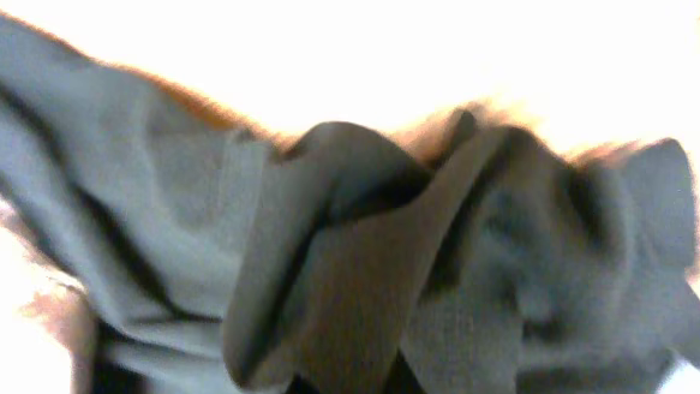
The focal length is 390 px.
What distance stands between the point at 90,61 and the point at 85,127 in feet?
0.117

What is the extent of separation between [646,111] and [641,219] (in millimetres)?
52

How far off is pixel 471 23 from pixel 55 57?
216mm

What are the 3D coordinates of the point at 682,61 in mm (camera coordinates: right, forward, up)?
(148, 169, 60)

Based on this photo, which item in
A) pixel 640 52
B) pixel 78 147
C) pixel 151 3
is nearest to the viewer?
pixel 640 52

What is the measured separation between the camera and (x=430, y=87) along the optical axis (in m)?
0.184

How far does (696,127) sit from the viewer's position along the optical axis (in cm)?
17.6

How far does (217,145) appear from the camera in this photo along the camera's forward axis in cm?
20.4

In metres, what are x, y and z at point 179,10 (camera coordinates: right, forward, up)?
(-0.085, 0.193, 0.093)

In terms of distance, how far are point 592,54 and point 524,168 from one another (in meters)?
0.059

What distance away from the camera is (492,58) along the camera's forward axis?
0.580 feet

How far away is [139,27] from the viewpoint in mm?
200

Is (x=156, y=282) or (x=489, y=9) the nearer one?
(x=489, y=9)

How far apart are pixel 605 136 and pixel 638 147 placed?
16 millimetres

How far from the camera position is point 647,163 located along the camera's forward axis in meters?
0.182

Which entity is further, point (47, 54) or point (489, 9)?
point (47, 54)

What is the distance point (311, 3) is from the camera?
7.19 inches

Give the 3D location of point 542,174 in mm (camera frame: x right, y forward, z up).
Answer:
(92, 184, 11)

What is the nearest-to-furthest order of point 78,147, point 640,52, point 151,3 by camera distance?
point 640,52, point 151,3, point 78,147

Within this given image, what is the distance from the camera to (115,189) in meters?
0.218

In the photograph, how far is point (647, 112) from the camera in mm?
177

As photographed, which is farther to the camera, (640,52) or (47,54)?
(47,54)

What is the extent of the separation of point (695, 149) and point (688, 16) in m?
0.060
